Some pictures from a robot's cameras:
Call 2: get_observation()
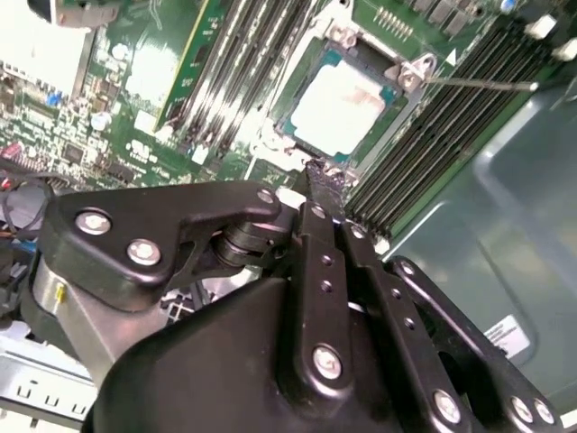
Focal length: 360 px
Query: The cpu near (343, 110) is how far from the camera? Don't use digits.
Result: eight inches
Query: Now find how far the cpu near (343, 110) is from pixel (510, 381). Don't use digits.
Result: six inches
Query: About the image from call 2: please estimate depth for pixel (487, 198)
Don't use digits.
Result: eight inches
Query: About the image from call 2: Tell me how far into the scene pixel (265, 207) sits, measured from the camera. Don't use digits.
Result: four inches
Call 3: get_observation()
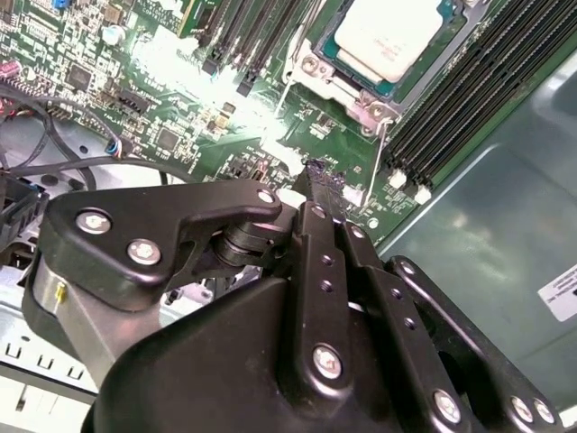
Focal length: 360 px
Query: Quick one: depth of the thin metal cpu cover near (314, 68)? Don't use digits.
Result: seven inches
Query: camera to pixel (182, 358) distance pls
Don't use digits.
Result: two inches
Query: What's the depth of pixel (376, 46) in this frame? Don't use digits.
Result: seven inches
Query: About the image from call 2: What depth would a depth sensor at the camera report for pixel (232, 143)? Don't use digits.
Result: nine inches
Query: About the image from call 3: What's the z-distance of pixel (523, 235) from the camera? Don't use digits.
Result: six inches
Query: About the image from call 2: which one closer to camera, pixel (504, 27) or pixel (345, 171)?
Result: pixel (504, 27)
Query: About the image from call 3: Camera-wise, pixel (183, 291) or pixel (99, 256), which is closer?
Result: pixel (99, 256)
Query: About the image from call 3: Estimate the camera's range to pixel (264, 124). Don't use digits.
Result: nine inches
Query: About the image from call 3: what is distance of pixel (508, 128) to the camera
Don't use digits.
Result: eight inches
